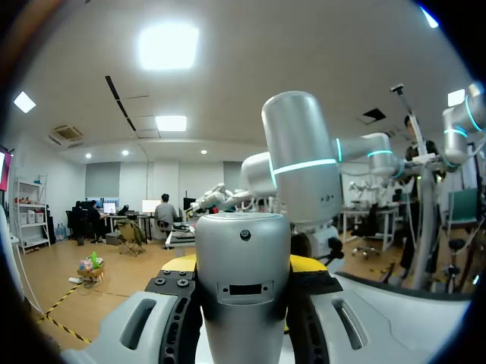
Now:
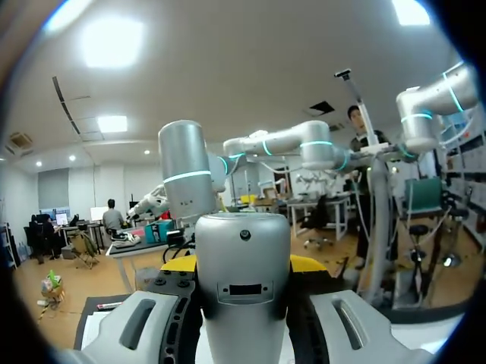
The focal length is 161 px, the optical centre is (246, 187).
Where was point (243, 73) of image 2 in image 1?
[301, 80]
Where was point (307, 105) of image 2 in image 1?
[361, 112]
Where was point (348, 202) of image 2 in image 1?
[397, 213]
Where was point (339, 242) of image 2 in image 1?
[384, 252]
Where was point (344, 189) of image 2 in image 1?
[393, 200]
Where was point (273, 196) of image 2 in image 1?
hidden
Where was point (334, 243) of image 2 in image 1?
[380, 253]
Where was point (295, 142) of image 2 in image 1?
[363, 151]
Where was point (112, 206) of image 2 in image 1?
[165, 200]
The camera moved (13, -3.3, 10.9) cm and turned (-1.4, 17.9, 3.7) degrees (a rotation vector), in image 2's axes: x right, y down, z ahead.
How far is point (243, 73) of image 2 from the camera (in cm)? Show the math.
In image 1: (301, 80)
Lens distortion: too large to triangulate
Estimated depth ≈ 174.0 cm
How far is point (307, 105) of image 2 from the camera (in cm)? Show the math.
In image 1: (361, 112)
Lens distortion: too large to triangulate
Estimated depth ≈ 270.5 cm
